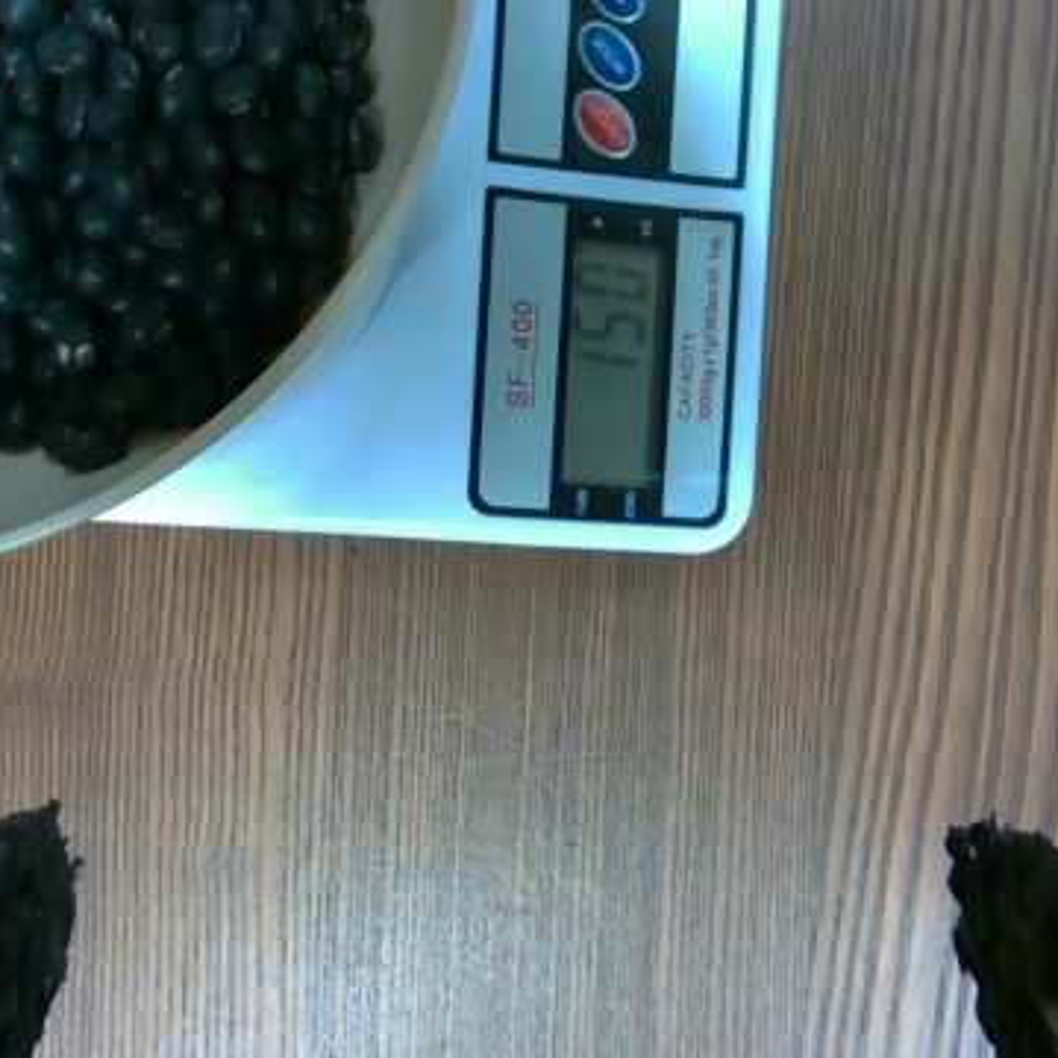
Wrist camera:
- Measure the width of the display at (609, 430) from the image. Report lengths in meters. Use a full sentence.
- The display at (609, 430) has a width of 0.019 m.
